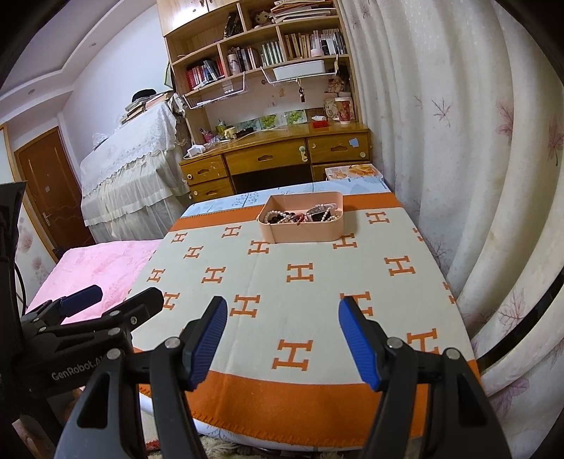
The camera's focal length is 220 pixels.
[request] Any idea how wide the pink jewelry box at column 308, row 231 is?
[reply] About 19.1 centimetres.
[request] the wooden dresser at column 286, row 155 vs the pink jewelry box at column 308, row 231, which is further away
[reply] The wooden dresser.
